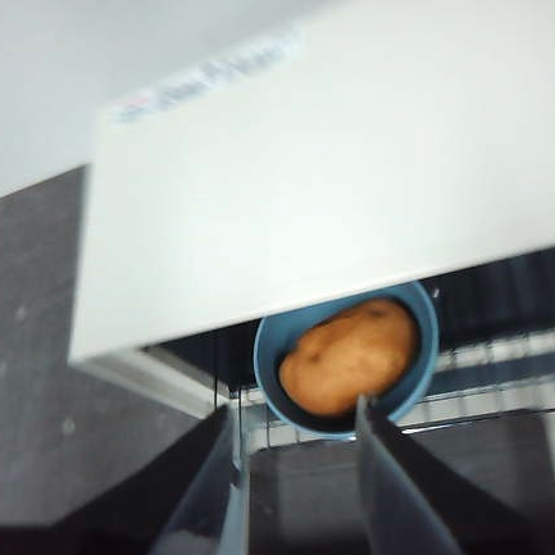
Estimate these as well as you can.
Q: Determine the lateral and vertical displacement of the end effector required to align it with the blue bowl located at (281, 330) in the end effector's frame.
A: 0.012 metres to the left; 0.080 metres down
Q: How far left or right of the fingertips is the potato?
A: 0.031 metres to the right
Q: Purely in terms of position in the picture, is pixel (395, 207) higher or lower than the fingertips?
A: higher
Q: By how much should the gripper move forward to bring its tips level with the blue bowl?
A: 0.232 metres
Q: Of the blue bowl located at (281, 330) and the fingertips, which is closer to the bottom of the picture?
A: the fingertips
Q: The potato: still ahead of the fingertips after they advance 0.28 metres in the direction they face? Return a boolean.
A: false
